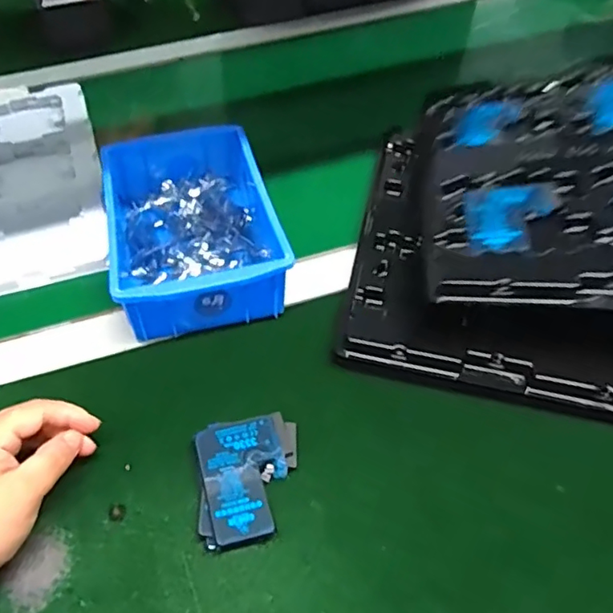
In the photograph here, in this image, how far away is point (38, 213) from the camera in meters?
0.513

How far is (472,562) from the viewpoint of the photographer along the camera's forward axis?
332 mm

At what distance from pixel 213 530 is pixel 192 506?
29mm

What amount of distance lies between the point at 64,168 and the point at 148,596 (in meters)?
0.443

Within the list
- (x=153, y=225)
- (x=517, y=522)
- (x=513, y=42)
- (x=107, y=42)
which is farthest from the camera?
(x=513, y=42)

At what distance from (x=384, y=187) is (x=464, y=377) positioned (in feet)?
0.666

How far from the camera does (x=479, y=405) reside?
39.9 cm

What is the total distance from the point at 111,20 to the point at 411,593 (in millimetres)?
745

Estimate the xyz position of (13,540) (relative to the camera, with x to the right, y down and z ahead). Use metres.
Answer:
(-0.160, 0.128, 0.281)

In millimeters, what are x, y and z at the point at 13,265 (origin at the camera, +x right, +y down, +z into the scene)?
(-264, -37, 468)

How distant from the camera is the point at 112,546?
0.324 metres

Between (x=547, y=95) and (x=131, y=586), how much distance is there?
515 millimetres

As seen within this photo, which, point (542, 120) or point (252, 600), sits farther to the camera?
point (542, 120)

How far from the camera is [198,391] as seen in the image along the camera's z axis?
1.306 feet

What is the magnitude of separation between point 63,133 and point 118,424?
1.258ft

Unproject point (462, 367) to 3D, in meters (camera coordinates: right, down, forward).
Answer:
(0.106, 0.043, 0.402)

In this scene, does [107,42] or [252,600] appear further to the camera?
[107,42]

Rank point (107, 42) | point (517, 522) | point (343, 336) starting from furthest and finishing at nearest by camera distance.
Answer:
point (107, 42) → point (343, 336) → point (517, 522)

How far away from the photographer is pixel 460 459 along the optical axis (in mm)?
372

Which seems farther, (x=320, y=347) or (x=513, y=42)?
(x=513, y=42)

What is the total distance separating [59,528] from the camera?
1.075 ft

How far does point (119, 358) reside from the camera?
41.6 centimetres

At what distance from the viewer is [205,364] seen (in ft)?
1.357
